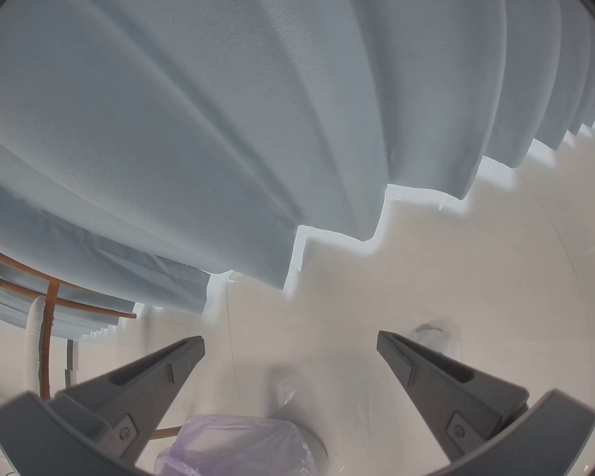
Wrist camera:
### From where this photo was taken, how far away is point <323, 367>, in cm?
31.9 centimetres

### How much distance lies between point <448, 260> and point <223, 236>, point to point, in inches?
15.1 inches

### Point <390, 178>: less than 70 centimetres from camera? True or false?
True

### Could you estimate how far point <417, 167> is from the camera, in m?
0.297 metres

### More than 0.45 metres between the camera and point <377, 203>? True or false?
False

